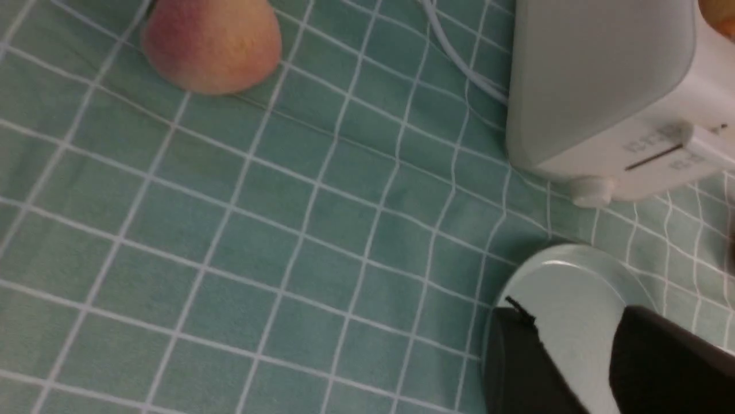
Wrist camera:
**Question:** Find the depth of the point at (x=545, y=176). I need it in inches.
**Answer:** 15.7 in

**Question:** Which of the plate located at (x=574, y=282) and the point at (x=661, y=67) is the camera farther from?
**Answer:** the plate located at (x=574, y=282)

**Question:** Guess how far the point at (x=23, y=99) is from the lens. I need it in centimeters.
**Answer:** 28.1 cm

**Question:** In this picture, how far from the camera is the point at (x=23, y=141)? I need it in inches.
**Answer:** 10.8 in

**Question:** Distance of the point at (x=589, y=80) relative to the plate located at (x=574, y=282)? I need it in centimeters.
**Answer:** 17.6 cm

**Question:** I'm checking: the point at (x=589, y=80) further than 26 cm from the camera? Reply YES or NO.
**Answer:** YES

